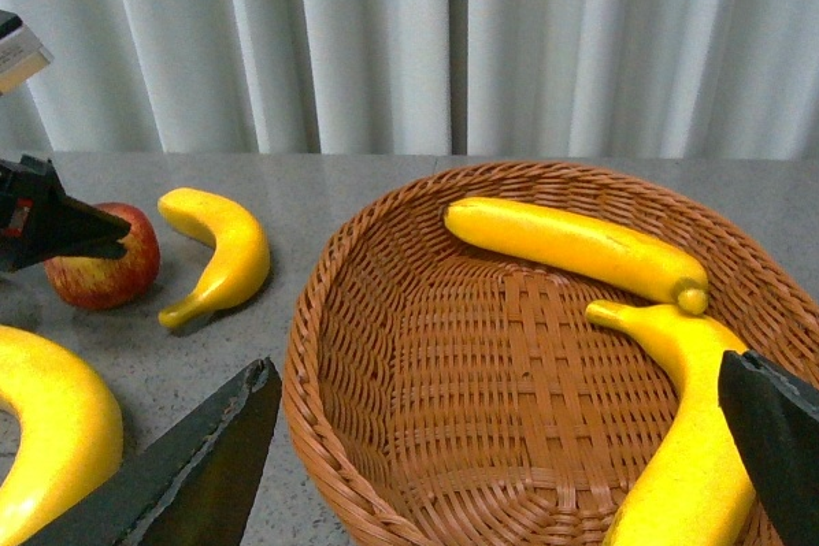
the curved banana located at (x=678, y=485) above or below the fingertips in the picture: below
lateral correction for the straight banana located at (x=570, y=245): right
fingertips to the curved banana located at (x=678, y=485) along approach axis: 58 millimetres
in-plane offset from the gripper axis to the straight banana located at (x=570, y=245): 80 millimetres right, 115 millimetres down
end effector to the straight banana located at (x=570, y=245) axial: 244 millimetres
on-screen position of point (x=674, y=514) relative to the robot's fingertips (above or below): below
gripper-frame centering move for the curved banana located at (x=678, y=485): 83 millimetres right, 113 millimetres down
